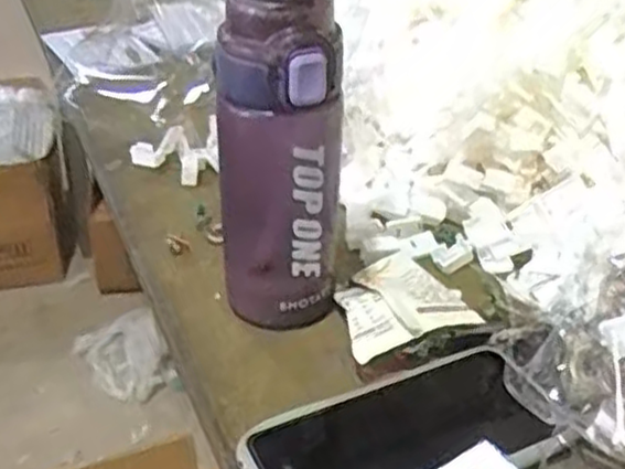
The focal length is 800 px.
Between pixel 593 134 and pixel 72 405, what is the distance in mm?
1095

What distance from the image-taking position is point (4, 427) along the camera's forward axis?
1.334 meters

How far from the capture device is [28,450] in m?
1.317

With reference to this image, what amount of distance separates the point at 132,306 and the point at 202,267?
1.055 m

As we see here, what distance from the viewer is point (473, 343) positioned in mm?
476

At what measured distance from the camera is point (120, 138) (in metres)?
0.669

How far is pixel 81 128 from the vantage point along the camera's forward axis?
65.1 centimetres

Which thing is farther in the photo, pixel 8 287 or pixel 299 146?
pixel 8 287

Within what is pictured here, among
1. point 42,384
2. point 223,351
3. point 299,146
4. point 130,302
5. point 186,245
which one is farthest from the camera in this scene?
point 130,302

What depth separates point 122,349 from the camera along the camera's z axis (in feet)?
4.790

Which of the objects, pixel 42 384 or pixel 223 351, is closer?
pixel 223 351

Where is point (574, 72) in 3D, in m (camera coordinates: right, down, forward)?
(0.190, -0.118, 0.591)

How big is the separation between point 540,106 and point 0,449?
1.085 metres

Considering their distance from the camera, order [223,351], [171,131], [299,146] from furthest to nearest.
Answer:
[171,131]
[223,351]
[299,146]

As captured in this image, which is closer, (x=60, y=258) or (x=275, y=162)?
(x=275, y=162)

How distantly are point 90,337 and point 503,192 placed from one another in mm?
1087

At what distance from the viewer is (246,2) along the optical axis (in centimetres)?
41.5

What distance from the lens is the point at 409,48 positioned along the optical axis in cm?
68.7

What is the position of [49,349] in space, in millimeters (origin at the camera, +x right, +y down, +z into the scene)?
(-493, 214, 1480)

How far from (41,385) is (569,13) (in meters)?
1.138

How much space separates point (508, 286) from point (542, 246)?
2.16 inches

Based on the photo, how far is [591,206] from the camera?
55.6 cm

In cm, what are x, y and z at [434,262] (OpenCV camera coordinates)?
(8.5, 1.9, 56.2)
